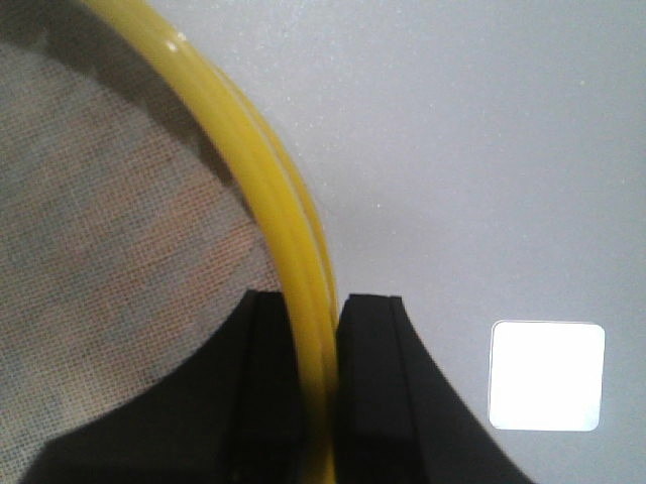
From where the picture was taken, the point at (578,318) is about 0.157 meters away.
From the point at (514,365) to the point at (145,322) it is 0.113 meters.
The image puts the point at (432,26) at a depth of 0.151 meters.
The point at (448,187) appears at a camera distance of 0.154 meters.
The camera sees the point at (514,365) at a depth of 0.157 meters.
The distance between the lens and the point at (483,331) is 0.158 meters.
